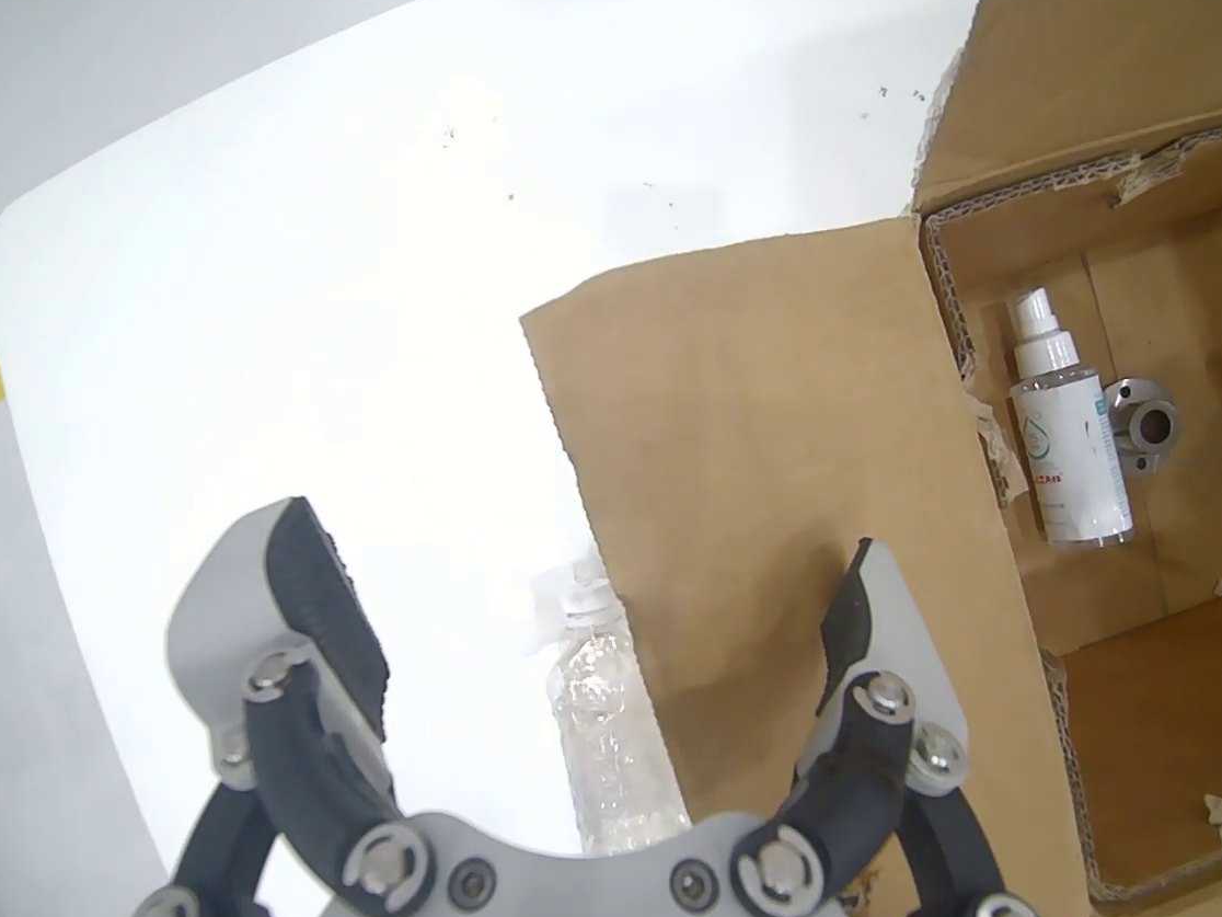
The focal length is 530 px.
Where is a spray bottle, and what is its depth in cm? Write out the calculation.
Location: (1068, 449)
Endpoints: (1032, 290), (1093, 545)
Size in pixels = √((1093 − 1032)² + (545 − 290)²) = 262 px
Real size ≈ 13.8 cm
Distance from the camera = focal length × real size ÷ size in pixels = 530 × 13.8 ÷ 262 = 27.9 cm
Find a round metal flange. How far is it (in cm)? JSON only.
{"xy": [1143, 426], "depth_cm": 27.0}
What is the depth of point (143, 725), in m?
0.36
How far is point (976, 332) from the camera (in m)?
0.29
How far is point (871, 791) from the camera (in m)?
0.07
